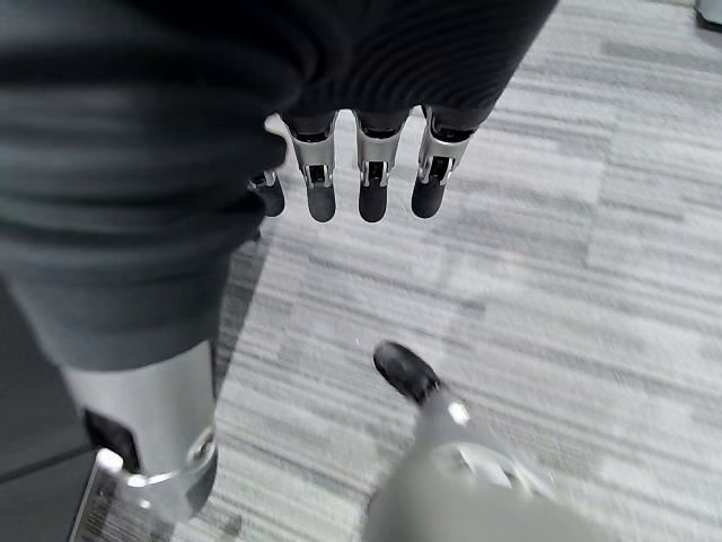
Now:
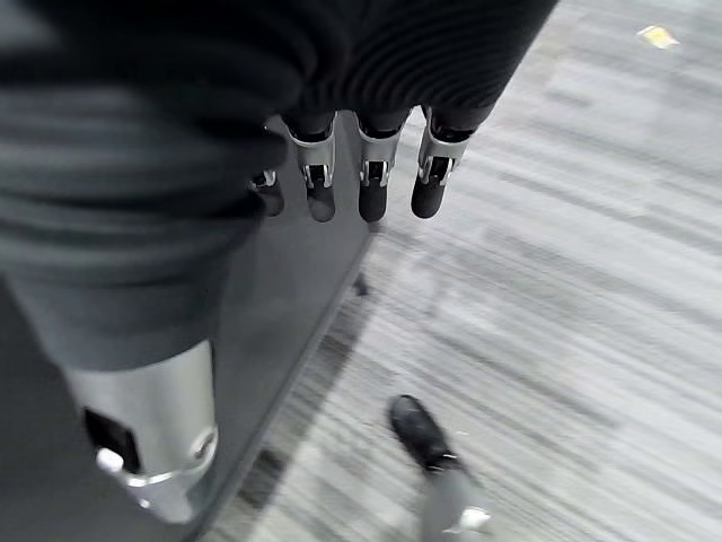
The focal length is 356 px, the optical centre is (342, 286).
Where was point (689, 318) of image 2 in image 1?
[525, 203]
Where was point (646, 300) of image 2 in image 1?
[489, 195]
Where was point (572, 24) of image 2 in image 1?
out of view
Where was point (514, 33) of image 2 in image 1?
on the gripper
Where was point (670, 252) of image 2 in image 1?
[506, 148]
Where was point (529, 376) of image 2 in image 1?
[399, 283]
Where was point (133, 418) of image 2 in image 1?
on the gripper
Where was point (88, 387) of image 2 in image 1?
on the gripper
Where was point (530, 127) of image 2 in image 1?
hidden
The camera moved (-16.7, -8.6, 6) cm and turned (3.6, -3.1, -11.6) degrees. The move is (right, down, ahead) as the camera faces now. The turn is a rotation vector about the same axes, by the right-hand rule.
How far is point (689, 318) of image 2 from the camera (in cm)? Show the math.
Match in image 1: (525, 203)
Lens distortion: small
Without the rotation = (525, 203) rotated by (-3.6, 3.1, 11.6) degrees = (559, 265)
Parallax in x = 559 - 689 = -130 px
Pixels from centre = 559 - 342 = 217 px
Depth = (focal length × move right - pixels from centre × move ahead) / parallax = (356 × (-16.7) - 217 × 6) / (-130) = (-5945.2 - 1302) / (-130) = -7247.2 / (-130) = 55.7 cm
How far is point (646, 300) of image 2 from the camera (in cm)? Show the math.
Match in image 1: (489, 195)
Lens distortion: small
Without the rotation = (489, 195) rotated by (-3.6, 3.1, 11.6) degrees = (524, 250)
Parallax in x = 524 - 646 = -122 px
Pixels from centre = 524 - 342 = 182 px
Depth = (focal length × move right - pixels from centre × move ahead) / parallax = (356 × (-16.7) - 182 × 6) / (-122) = (-5945.2 - 1092) / (-122) = -7037.2 / (-122) = 57.7 cm
